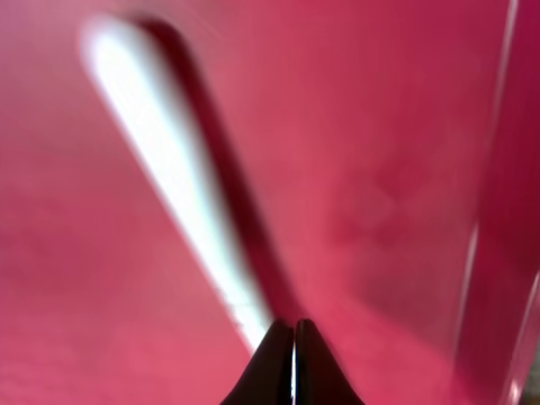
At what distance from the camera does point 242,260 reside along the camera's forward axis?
0.408 ft

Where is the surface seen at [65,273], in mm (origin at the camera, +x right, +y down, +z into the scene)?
(-82, 29, 152)

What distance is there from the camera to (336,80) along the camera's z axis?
3.57 inches

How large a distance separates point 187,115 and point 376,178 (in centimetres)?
5.6

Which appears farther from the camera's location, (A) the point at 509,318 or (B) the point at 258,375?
(A) the point at 509,318

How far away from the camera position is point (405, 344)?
122 mm

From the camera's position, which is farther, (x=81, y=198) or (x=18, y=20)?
(x=81, y=198)

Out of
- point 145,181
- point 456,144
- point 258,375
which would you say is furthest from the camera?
point 145,181

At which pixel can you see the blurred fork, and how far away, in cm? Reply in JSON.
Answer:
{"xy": [171, 169], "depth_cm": 11.5}

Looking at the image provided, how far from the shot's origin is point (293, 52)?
0.299ft

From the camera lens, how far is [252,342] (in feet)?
0.47

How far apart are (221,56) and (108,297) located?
0.356 feet

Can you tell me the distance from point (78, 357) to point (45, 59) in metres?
0.14

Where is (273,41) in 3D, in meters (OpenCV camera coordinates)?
(0.001, -0.041, 0.091)

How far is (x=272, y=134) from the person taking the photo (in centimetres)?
10.1

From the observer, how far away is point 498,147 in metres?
0.09

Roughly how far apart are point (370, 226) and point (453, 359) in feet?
0.19

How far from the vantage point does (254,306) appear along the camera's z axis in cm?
13.2
